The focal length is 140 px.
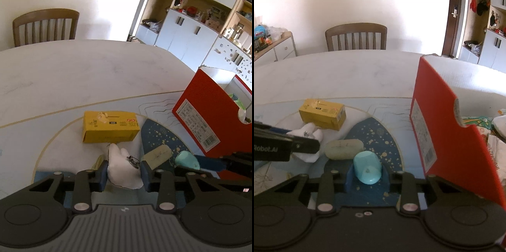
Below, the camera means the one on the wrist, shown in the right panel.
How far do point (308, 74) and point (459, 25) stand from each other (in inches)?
120.52

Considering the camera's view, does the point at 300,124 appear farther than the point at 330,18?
No

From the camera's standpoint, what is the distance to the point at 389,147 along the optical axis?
0.20 m

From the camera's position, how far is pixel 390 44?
1064mm

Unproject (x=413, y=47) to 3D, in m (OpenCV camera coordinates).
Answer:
(0.293, -0.669, 1.086)

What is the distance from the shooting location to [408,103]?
27.0 centimetres

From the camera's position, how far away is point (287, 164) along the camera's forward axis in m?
0.17

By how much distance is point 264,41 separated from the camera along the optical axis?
0.66 metres

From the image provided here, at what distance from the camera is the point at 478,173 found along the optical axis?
75 mm

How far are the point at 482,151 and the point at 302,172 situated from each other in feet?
0.66

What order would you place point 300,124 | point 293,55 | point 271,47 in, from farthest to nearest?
point 293,55 > point 271,47 > point 300,124

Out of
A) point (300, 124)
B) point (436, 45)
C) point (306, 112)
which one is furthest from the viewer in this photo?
point (436, 45)

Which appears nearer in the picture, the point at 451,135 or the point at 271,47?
the point at 451,135

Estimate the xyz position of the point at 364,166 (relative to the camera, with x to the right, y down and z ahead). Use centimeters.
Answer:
(-1.5, 3.9, 13.5)

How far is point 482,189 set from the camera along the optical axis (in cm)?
6.8

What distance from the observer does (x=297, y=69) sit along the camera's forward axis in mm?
384

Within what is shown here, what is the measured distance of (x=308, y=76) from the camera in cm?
34.3

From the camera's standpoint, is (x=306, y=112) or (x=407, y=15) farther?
(x=407, y=15)

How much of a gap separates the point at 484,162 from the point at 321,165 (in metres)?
0.18

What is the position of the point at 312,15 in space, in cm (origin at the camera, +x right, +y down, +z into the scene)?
(-50.3, -87.3, 78.8)

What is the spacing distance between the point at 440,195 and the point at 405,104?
21.8 cm

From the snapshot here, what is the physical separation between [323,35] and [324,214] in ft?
4.11

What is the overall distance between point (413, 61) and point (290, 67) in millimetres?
415
